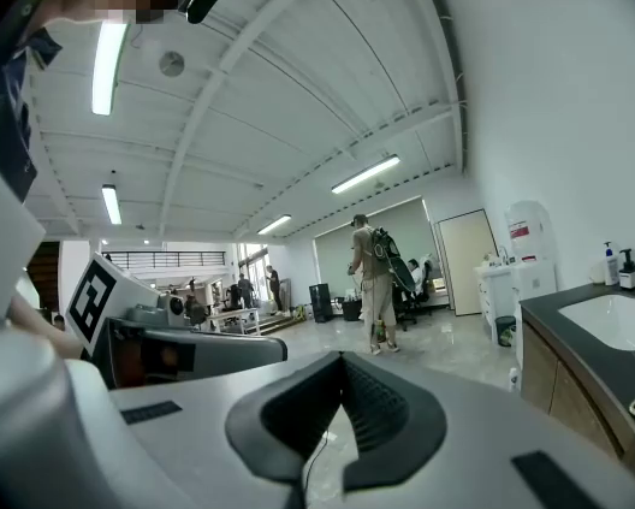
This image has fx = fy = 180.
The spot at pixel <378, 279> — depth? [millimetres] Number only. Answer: 1963
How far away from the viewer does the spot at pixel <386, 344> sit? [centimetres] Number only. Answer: 224.9
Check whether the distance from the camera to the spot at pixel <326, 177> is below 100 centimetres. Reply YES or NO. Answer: NO
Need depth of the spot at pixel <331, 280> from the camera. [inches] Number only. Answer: 195.2
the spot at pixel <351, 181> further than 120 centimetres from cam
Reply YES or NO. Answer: YES
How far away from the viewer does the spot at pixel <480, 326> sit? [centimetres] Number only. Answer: 181.9
